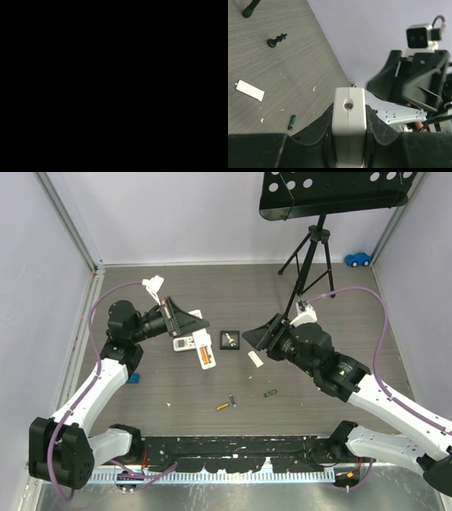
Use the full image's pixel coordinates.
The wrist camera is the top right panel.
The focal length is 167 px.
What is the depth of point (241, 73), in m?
0.368
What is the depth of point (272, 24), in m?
0.501
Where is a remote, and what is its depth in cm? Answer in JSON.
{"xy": [349, 120], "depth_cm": 9.3}
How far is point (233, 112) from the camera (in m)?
0.327
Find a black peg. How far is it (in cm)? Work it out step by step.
Pixel: (276, 40)
Edge pixels: (268, 45), (286, 35)
Span in pixels = sqrt((286 - 268)**2 + (45 - 35)**2) = 21 px
Real span ~ 5.9 cm
Distance = focal length * real span / span in pixels = 167 * 5.9 / 21 = 46.9 cm
